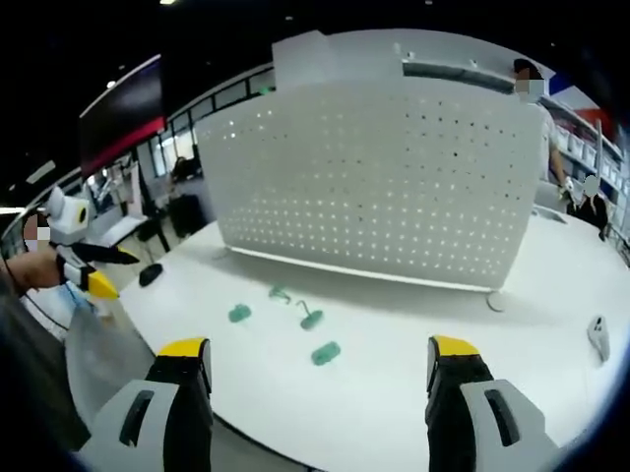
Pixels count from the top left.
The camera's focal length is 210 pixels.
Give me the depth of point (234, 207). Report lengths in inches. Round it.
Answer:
Roughly 19 in
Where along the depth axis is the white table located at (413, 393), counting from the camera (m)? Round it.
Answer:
Roughly 0.20 m
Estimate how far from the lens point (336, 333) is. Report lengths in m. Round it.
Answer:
Roughly 0.31 m
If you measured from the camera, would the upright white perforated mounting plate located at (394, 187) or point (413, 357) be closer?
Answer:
Point (413, 357)
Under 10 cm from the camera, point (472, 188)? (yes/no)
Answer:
No
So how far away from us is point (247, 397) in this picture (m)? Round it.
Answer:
Roughly 0.22 m
